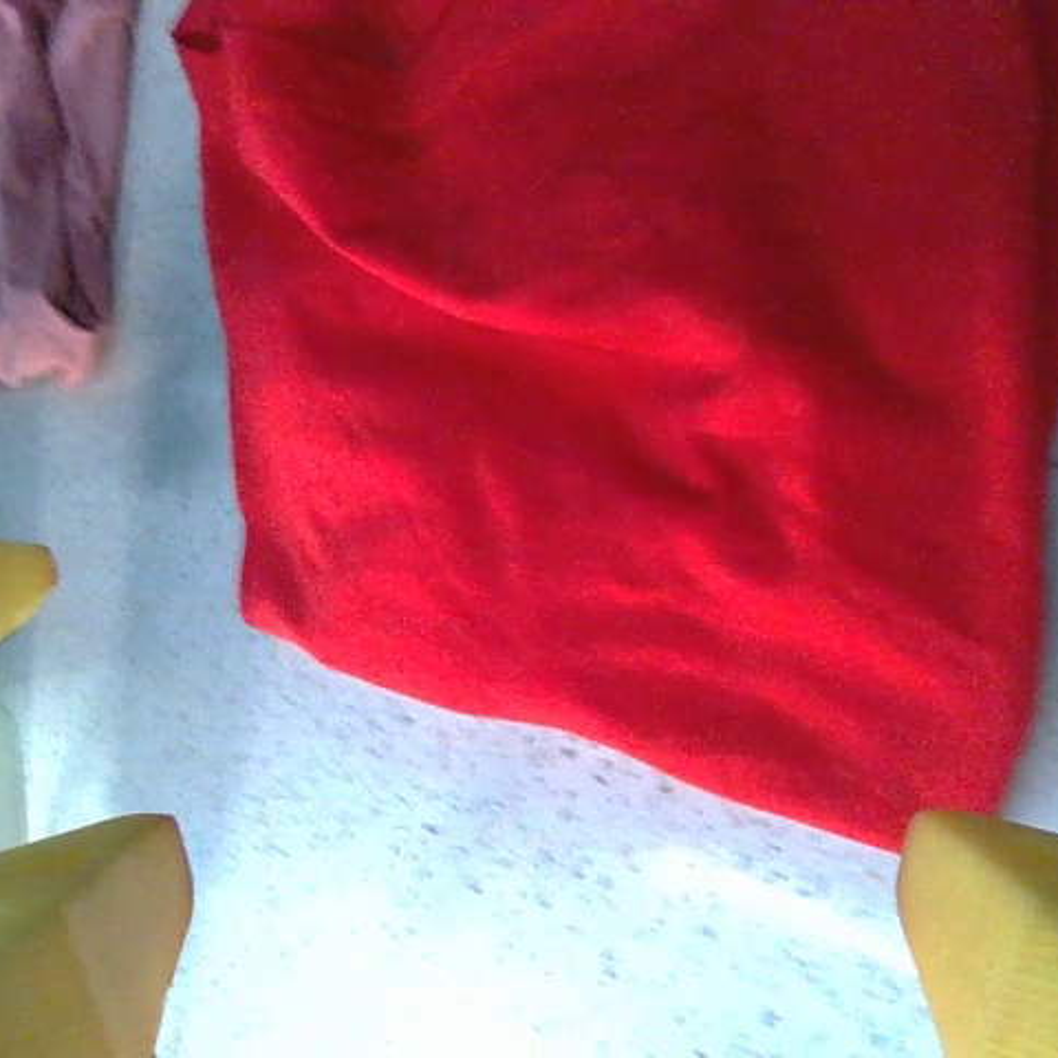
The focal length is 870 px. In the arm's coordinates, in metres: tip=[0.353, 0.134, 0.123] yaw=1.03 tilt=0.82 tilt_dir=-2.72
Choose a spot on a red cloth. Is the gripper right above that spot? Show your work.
Red cloth: pixel (651, 320)
Where the gripper would land: (879, 701)
Error right in the image ≈ -0.041 m
Error up in the image ≈ 0.077 m
Image right, in the arm's axes = (cos(yaw), sin(yaw)) = (cos(1.03), sin(1.03)) = (0.515, 0.857)
Image up, in the arm's axes = (-sin(yaw), cos(yaw)) = (-0.857, 0.515)
Move = error right * image right + error up * image up = -0.041 * (0.515, 0.857) + 0.077 * (-0.857, 0.515) = (-0.087, 0.005) m
New position = tip + move = (0.353, 0.134) + (-0.087, 0.005) = (0.266, 0.139) m
Distance to move = sqrt((-0.087)^2 + 0.005^2) = 0.087 m
Lined up (within 0.02 m)? 0.087 >= 0.02, so no
